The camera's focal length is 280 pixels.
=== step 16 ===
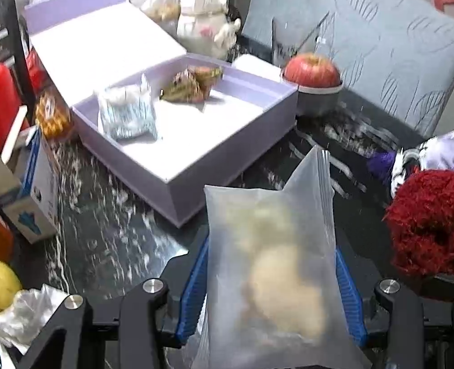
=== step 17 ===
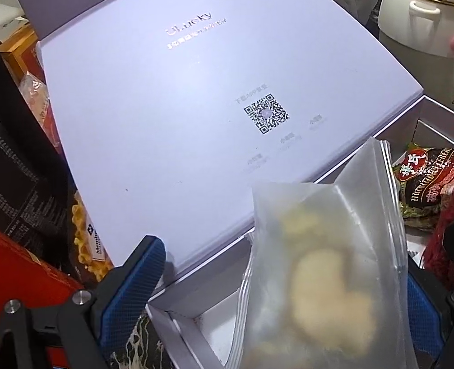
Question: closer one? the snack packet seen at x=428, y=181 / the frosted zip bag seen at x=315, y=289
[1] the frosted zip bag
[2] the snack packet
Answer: 1

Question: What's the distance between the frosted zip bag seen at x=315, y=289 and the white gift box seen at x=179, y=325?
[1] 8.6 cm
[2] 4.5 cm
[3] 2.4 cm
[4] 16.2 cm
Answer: 1

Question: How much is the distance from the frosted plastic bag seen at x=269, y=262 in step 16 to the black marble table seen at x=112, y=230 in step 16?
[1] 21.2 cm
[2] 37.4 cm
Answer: 1

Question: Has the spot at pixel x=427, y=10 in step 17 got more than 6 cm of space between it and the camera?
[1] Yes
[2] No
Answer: 1

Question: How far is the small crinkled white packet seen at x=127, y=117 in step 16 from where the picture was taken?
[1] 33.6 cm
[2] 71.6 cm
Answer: 1

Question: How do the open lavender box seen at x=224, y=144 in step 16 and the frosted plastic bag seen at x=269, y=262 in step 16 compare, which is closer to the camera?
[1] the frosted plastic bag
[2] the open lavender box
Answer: 1

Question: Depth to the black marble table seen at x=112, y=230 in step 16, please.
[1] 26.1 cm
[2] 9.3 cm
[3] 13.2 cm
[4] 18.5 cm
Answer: 1

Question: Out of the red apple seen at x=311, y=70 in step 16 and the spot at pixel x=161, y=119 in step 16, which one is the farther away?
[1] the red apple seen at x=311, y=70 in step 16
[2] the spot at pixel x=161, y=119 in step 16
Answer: 2

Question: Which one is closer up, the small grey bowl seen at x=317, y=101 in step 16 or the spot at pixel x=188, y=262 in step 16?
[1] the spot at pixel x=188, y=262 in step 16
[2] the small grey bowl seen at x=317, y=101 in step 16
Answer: 1

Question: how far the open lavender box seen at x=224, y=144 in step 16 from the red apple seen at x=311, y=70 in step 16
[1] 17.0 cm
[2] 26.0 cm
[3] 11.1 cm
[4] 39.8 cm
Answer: 1

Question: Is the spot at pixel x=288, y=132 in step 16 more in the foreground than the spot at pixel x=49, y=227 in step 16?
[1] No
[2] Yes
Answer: 1

